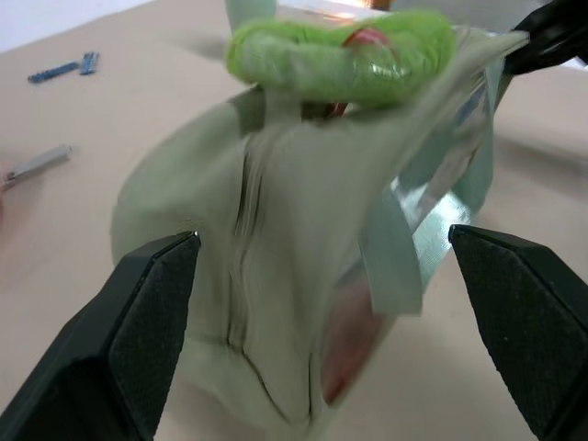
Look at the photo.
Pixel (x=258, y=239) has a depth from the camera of 0.113 m.
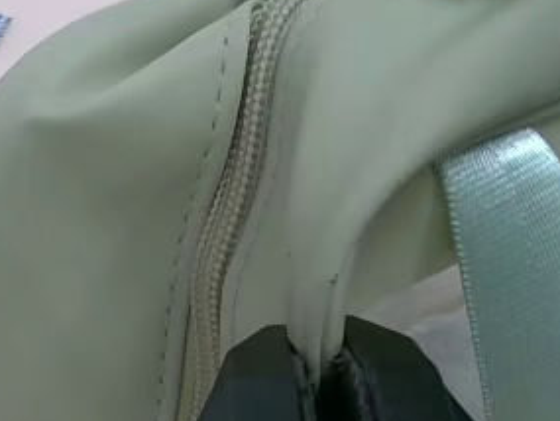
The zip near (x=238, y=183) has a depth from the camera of 0.114 m.
